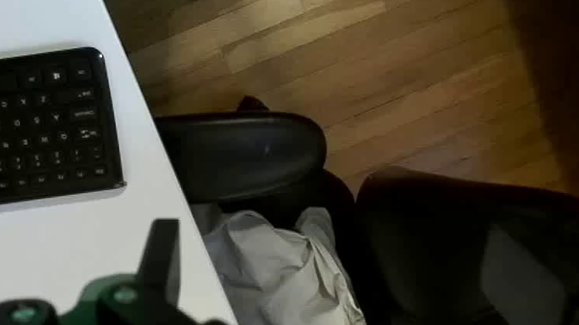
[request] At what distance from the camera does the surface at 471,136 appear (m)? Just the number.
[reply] 1.39
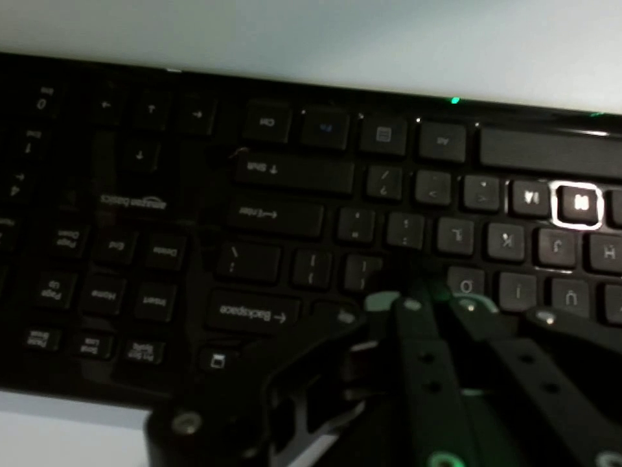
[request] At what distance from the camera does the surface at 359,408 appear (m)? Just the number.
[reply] 0.12
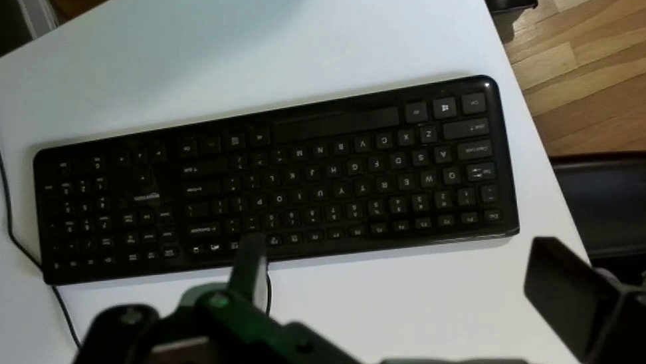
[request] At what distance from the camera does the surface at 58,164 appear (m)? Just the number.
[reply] 0.47
